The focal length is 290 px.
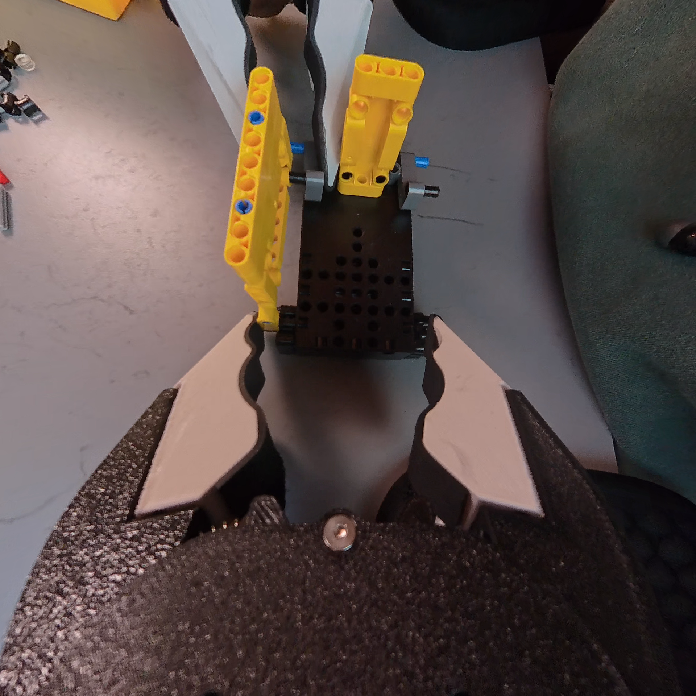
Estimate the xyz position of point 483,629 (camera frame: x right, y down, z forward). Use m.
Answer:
(0.019, 0.040, 0.042)

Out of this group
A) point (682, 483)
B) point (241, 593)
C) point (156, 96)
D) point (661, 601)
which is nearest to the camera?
point (241, 593)

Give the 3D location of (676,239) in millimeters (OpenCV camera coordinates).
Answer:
(141, -46, 125)

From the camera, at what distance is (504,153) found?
0.20m

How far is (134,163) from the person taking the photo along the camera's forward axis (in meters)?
0.17

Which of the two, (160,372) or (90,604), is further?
(160,372)

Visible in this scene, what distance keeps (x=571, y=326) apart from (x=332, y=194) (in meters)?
0.16

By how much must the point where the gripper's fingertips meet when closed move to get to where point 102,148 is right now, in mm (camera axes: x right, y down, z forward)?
(-139, -99, 12)

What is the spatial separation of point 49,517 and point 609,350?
10.78 inches

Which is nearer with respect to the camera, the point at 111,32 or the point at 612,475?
the point at 612,475

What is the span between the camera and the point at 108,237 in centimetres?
15.6

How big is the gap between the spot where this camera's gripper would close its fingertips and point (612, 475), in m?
0.16

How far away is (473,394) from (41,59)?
0.30 metres

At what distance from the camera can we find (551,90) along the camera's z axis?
21.5 cm

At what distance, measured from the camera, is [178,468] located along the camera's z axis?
6.7 centimetres

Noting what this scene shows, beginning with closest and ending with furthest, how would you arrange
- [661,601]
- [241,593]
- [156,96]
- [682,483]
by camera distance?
[241,593] < [661,601] < [682,483] < [156,96]

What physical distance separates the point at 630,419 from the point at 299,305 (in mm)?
181

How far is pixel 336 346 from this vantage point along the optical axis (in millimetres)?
142

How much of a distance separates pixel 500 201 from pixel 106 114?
24.4 cm

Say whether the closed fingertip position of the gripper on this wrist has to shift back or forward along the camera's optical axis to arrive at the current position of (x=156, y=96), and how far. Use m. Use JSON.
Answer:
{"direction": "forward", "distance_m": 0.023}

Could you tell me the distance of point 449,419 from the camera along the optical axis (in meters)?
0.08

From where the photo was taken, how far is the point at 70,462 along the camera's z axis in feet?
0.44

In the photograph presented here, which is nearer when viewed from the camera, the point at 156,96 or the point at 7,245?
the point at 7,245

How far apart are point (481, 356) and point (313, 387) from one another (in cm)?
9.8

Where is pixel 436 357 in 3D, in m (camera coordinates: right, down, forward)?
(0.032, 0.003, 0.104)

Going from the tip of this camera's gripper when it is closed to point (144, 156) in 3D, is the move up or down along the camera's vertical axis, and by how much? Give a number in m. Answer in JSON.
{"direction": "up", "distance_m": 0.095}

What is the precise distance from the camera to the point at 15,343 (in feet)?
0.46
